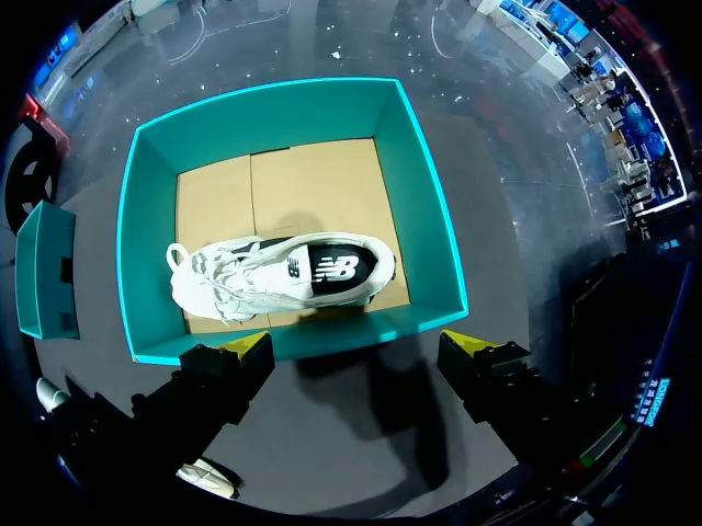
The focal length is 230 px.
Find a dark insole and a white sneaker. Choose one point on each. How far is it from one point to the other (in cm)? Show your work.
Dark insole: at (342, 267), depth ~ 28.0 cm
White sneaker: at (242, 278), depth ~ 23.0 cm
Gap across the image ~ 10.6 cm
Depth gap = 28.0 - 23.0 = 5.0 cm
Total distance = sqrt(gap across the image**2 + depth gap**2) = sqrt(10.6**2 + 5.0**2) = 11.7 cm
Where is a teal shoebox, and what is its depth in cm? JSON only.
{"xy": [269, 117], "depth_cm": 26.4}
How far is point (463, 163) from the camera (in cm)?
40.8
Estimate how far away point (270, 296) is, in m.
0.223
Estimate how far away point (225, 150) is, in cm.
30.0
